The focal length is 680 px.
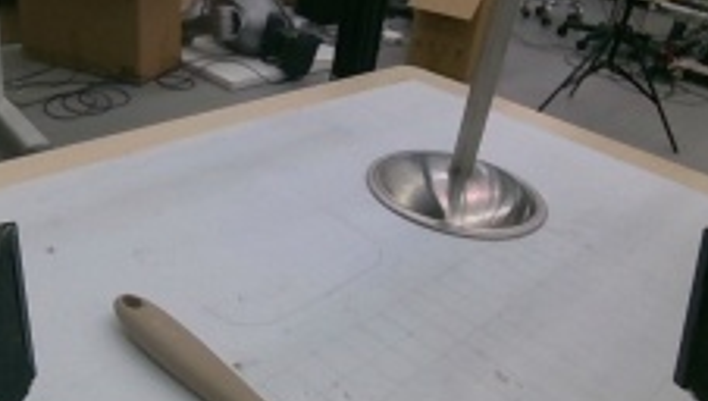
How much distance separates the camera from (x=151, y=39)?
2.37 meters

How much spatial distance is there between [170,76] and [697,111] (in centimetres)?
236.6

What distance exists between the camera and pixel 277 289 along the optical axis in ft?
1.38

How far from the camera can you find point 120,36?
2317 millimetres

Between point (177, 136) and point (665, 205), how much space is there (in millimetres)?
436

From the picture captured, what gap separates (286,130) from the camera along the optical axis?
643 millimetres

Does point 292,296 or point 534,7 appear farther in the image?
point 534,7

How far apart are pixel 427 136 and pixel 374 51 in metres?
1.04

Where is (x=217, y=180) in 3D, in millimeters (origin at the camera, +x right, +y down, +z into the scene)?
(-109, -16, 535)

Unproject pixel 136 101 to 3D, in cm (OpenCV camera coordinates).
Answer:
(-73.8, -33.4, 224.5)

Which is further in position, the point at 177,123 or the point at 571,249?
the point at 177,123

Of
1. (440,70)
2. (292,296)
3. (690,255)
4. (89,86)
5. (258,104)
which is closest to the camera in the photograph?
(292,296)

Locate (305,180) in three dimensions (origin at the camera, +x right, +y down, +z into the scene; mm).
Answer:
(-41, -17, 560)

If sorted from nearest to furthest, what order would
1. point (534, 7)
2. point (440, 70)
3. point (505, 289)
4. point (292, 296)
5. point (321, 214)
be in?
point (292, 296) → point (505, 289) → point (321, 214) → point (440, 70) → point (534, 7)

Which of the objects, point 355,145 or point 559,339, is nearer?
point 559,339

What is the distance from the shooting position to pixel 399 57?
3.21m

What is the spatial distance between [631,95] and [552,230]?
9.895ft

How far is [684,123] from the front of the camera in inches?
120.16

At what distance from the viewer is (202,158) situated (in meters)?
0.56

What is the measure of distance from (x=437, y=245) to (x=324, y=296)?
11.2 cm

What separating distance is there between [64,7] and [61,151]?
2058 millimetres

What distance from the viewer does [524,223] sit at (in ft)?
1.78

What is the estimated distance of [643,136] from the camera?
283.0 centimetres
